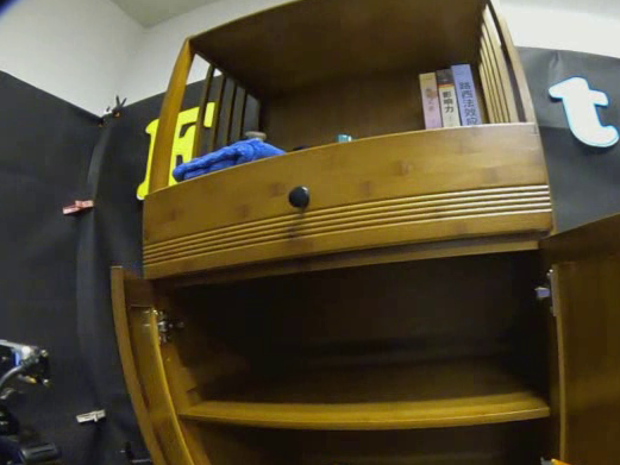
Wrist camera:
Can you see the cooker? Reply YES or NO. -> NO
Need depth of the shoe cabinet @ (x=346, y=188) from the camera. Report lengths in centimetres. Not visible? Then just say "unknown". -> 45.3 cm
